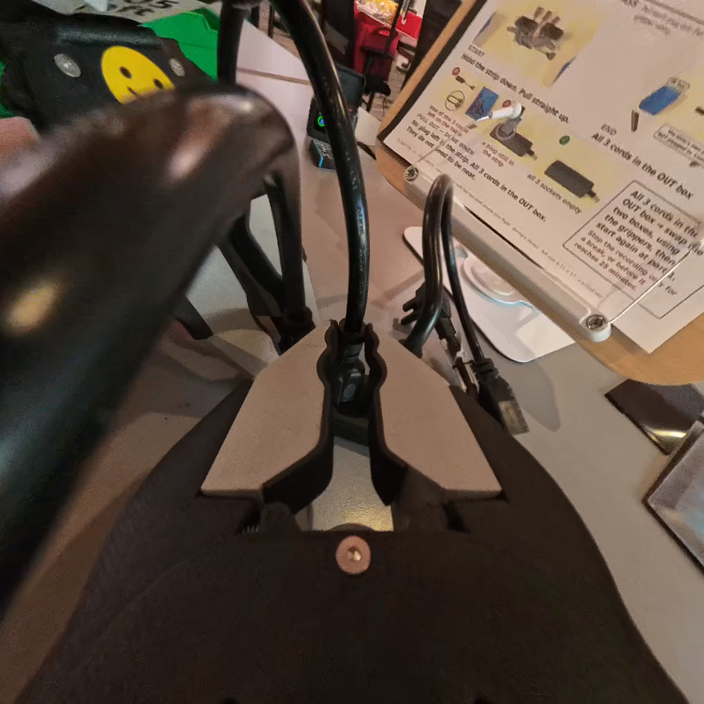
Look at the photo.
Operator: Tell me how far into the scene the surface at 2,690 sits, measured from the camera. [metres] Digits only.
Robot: 0.102
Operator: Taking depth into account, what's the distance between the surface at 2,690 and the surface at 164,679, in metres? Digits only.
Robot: 0.138
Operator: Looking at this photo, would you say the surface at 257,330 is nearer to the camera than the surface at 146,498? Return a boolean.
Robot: false
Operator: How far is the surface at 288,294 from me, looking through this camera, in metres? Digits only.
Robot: 0.158
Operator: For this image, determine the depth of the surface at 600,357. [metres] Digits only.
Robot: 0.228
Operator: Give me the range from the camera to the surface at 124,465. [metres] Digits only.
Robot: 0.150
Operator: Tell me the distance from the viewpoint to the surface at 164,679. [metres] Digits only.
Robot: 0.038
